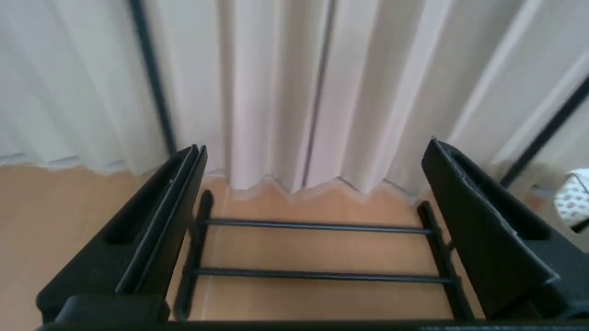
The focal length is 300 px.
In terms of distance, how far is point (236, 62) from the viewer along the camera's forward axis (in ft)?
2.312

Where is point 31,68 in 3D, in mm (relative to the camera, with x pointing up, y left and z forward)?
(267, 713, 815)

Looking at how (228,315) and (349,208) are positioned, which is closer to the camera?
(228,315)

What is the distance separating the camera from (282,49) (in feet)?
2.437

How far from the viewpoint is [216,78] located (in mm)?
779

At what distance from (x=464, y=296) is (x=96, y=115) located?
119.6 cm

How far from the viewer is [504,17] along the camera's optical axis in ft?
2.152

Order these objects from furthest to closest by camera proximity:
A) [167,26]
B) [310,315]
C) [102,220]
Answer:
1. [102,220]
2. [310,315]
3. [167,26]

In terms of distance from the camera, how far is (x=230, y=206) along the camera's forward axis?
103.2 centimetres

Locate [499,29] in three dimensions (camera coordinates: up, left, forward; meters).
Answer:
(0.309, -0.469, 0.674)

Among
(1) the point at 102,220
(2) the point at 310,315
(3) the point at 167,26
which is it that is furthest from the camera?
(1) the point at 102,220

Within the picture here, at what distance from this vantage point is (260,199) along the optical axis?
1062mm

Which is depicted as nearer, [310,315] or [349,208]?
[310,315]

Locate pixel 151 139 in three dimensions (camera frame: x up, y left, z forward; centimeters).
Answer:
(8.6, 45.7, 97.2)

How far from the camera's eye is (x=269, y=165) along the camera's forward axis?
3.427 feet

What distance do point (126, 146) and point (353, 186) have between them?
774mm

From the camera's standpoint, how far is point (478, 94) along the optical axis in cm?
79.5

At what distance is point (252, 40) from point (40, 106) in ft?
2.380

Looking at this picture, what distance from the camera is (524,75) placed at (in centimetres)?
80.4

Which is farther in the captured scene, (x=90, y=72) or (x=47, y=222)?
(x=47, y=222)

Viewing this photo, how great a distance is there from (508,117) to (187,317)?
3.490 ft

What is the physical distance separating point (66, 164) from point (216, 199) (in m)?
0.588

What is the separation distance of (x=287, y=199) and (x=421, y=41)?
637 mm
